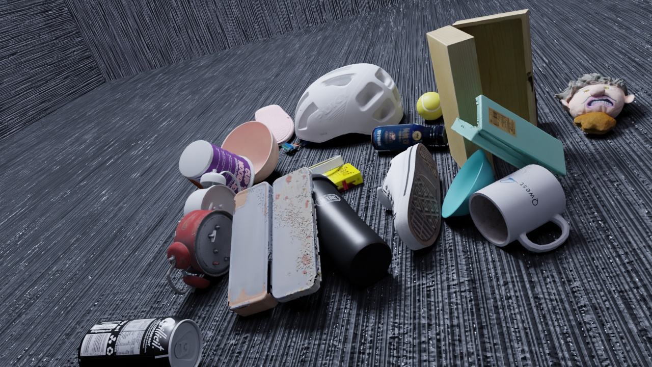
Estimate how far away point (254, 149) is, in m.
1.040
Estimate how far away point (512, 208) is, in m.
0.608
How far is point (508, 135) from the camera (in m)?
0.675
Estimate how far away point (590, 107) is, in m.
0.837
